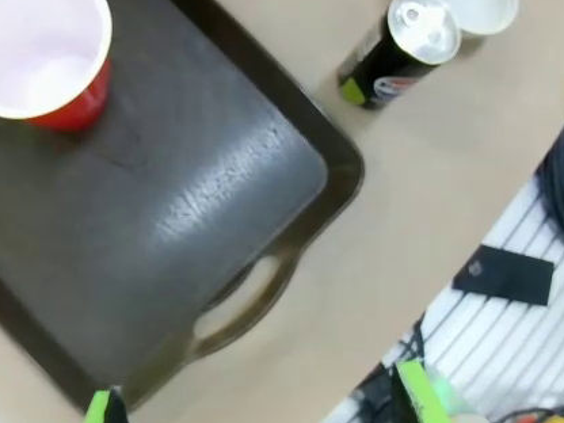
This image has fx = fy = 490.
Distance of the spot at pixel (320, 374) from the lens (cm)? 38.4 centimeters
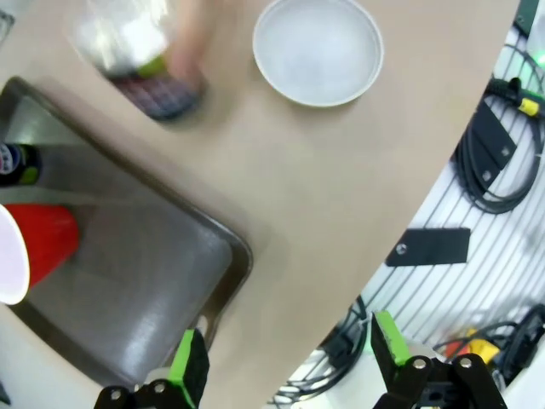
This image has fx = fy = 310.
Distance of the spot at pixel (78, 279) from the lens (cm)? 30.1 centimeters
